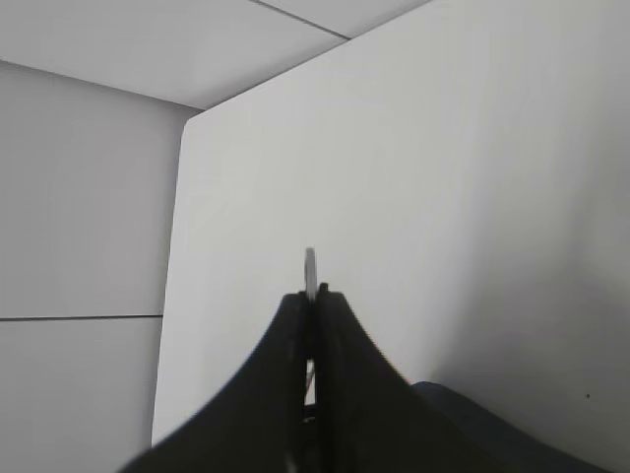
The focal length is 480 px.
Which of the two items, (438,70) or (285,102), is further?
(285,102)

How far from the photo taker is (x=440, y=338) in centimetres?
27.5

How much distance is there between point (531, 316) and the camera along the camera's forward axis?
22.8 centimetres

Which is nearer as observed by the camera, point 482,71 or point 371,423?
point 371,423

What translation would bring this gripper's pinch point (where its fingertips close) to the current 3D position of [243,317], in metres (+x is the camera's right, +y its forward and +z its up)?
(-0.075, 0.378, -0.077)

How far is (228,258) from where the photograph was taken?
547 mm

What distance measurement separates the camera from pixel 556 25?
0.770ft

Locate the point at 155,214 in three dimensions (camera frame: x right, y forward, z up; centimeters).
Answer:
(-24.5, 73.3, 0.7)

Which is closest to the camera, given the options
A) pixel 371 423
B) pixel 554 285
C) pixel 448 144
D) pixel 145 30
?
pixel 371 423

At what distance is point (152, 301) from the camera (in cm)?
74.0

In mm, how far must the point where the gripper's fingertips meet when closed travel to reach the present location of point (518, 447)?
153

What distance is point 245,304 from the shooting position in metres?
0.498

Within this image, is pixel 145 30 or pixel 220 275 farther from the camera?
pixel 220 275

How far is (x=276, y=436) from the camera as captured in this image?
0.208 feet

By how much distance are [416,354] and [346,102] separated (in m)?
0.199

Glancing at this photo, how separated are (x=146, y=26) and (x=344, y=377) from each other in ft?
1.366

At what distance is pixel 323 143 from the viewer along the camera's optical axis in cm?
40.5

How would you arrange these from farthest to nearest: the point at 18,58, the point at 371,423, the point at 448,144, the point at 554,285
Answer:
the point at 18,58 > the point at 448,144 > the point at 554,285 > the point at 371,423

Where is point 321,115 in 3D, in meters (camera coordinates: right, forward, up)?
(0.004, 0.413, 0.088)

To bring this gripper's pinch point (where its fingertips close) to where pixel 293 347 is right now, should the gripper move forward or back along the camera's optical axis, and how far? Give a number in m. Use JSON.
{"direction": "back", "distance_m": 0.032}

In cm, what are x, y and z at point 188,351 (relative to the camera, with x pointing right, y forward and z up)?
(-16.5, 62.4, -17.0)

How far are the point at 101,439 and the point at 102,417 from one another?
0.107 feet

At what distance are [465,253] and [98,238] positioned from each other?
1.867 ft

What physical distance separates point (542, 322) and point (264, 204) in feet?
1.031

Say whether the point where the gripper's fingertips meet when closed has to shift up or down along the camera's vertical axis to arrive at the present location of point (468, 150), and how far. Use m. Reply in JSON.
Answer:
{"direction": "up", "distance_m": 0.064}

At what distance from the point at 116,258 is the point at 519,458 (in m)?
0.621

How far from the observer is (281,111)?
1.569 ft
